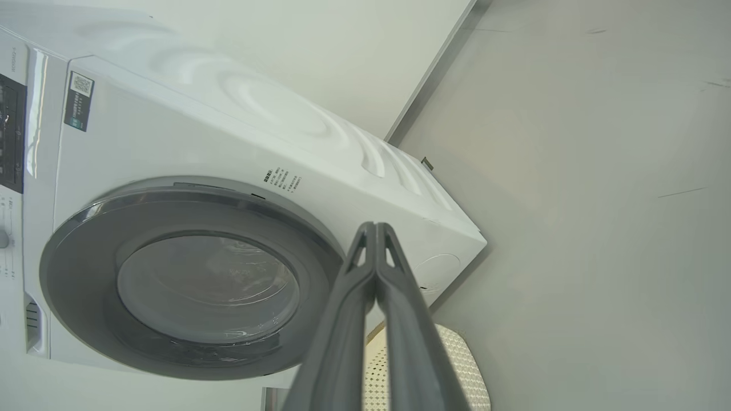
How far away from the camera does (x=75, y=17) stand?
1.167 ft

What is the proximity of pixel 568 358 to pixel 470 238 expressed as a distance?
21.9 centimetres

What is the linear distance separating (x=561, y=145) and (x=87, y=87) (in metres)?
0.692

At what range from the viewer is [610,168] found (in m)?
0.424

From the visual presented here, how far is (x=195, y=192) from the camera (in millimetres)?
324

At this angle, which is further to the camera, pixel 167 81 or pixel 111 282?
pixel 111 282

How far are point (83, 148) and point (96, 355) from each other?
0.392 meters

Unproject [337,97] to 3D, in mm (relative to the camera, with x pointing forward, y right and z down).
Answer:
(898, -87, -345)

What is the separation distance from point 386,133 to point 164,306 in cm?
79.6

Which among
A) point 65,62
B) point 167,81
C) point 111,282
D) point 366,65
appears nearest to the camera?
point 65,62

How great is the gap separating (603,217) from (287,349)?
0.555 metres

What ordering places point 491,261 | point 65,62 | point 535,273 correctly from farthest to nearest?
point 491,261
point 535,273
point 65,62

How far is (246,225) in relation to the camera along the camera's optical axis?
36.8cm

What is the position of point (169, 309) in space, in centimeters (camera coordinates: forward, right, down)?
(48.1, -34.1, 18.3)

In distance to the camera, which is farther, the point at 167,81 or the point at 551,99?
the point at 551,99

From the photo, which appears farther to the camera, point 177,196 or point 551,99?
point 551,99

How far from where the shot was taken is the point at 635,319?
0.331m

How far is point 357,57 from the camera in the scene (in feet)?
2.799

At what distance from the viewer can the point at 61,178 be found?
31.8cm

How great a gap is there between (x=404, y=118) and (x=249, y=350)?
914 mm

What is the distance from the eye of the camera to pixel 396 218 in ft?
1.453

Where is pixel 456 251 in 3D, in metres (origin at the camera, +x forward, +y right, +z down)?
(0.513, 0.167, 0.085)

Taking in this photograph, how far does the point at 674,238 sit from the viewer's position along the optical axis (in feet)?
1.081
